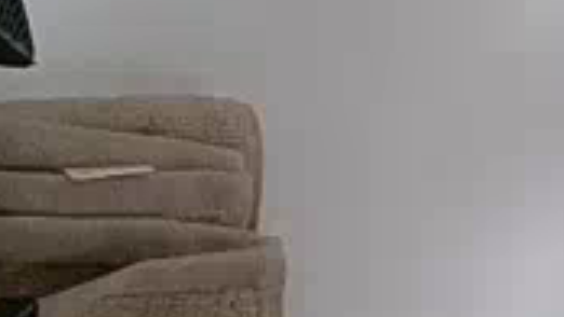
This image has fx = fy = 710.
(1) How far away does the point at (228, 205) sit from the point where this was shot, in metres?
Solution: 0.282 m
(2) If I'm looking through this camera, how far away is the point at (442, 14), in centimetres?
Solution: 40.3 cm
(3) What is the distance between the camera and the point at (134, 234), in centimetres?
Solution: 25.7 cm
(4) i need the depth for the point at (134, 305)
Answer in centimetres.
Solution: 24.8 cm
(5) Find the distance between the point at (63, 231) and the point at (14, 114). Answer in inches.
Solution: 1.9 in
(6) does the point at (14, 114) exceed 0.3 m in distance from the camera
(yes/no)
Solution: no
